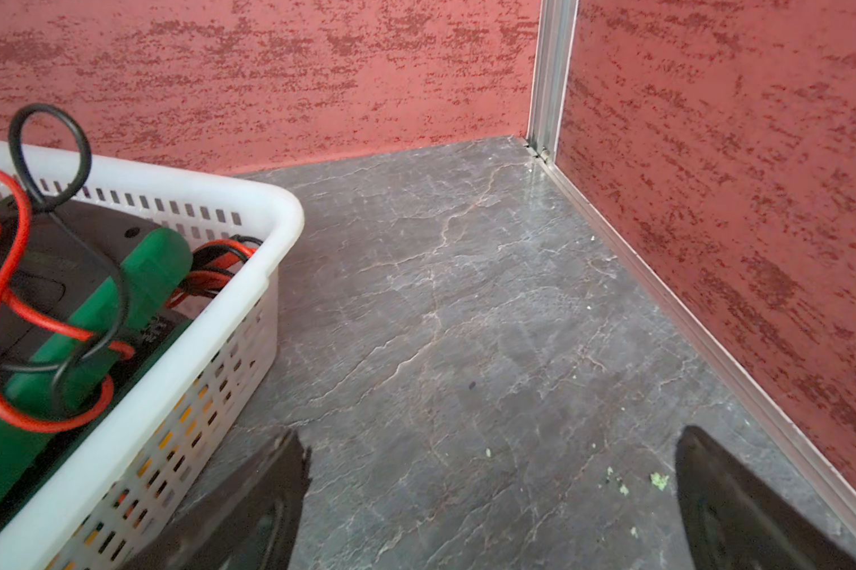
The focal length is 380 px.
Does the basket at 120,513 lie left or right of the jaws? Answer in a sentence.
The side of the gripper that the basket at 120,513 is on is the left.
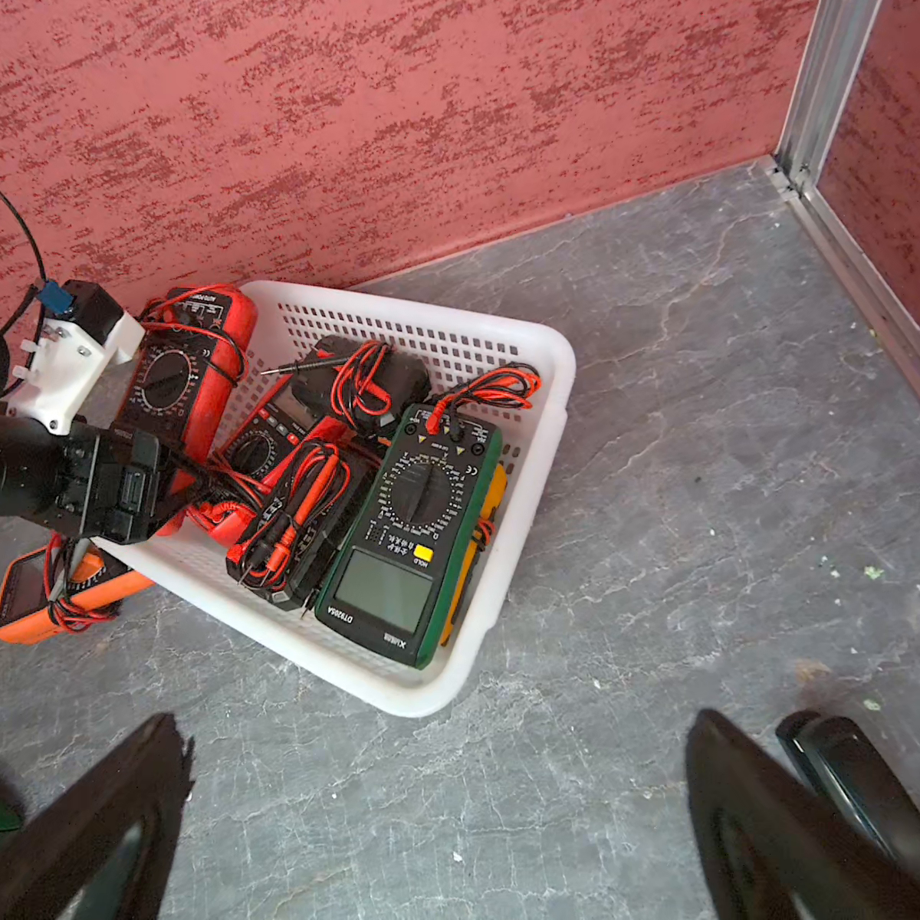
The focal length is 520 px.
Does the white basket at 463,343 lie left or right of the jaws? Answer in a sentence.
The side of the gripper that the white basket at 463,343 is on is the right.
